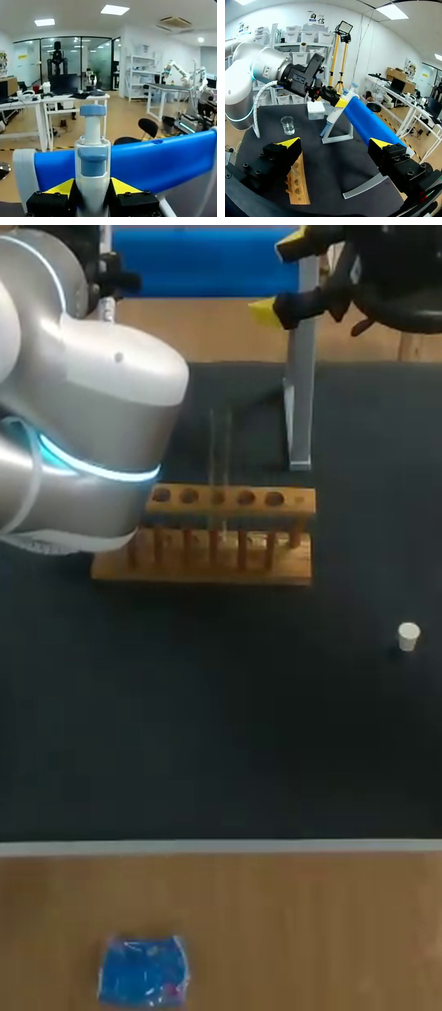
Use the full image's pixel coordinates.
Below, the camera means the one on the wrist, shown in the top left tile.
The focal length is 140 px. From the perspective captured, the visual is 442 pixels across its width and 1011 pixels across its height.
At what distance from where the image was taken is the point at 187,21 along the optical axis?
2868mm

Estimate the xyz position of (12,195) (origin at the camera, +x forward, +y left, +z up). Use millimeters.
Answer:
(974, 924, -837)

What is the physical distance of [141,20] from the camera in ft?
11.819

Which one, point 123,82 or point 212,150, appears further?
point 123,82

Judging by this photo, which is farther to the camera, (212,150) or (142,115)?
(142,115)

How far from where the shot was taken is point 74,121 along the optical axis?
2832mm

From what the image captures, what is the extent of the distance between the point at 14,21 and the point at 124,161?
453.6 centimetres

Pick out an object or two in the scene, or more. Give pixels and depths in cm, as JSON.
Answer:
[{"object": "pipette", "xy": [92, 153], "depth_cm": 8.5}, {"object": "blue stand", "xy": [166, 160], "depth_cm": 15.4}]

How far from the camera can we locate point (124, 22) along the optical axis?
403.6 cm

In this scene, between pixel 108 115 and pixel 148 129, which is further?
pixel 108 115

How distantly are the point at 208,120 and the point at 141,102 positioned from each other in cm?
236.8

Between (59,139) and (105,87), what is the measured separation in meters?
4.172

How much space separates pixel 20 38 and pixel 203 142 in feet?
20.353

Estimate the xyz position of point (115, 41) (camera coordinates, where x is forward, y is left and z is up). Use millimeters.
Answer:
(5468, -338, 2761)

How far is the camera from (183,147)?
16.1 cm

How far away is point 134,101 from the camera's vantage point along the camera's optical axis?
15.111 ft

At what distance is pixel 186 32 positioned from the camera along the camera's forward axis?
356.0 cm

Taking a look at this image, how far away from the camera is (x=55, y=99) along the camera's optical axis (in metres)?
1.525
